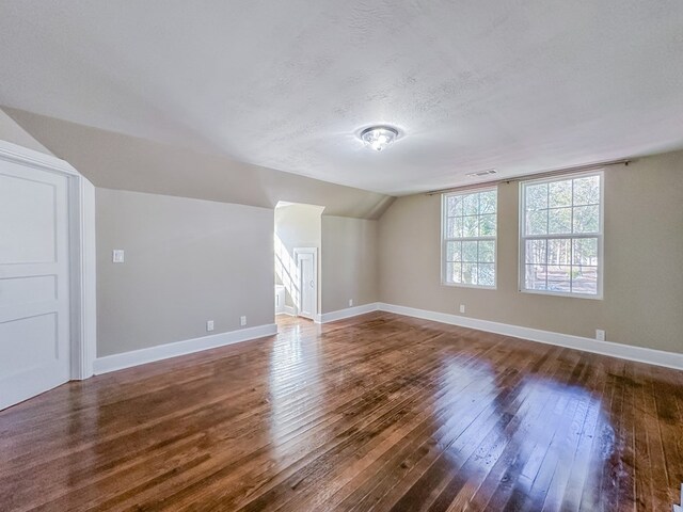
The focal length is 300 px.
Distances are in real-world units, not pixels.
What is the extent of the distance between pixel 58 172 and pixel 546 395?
16.4 feet

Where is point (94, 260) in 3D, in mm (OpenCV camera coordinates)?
(-2586, 50, 3133)

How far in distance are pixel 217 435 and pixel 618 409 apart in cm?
321

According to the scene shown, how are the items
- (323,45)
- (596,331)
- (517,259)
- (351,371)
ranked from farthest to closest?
1. (517,259)
2. (596,331)
3. (351,371)
4. (323,45)

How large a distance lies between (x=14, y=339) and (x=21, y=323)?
136mm

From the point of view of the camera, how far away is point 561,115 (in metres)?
2.38

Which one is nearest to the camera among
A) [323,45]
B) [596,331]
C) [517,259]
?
[323,45]

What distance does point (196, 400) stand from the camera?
264 cm

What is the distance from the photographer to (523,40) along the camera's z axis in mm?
1519

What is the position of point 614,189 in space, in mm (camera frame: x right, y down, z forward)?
(3390, -829, 3721)

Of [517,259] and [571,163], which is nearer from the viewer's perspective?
[571,163]

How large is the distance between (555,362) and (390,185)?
3.29 m

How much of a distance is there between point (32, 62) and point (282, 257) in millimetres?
4934

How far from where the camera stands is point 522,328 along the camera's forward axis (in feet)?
14.8

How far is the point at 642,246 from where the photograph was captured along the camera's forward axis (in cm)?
354

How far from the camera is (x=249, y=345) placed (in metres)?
4.17

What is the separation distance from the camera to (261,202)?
4414 mm

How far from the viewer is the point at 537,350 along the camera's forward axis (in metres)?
3.96

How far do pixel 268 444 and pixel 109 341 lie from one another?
2.39m

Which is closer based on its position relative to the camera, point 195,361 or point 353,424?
point 353,424

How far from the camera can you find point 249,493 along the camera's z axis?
5.31 feet

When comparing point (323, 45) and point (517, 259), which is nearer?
point (323, 45)

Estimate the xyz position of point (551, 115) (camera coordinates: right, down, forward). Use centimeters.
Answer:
(167, -112, 238)
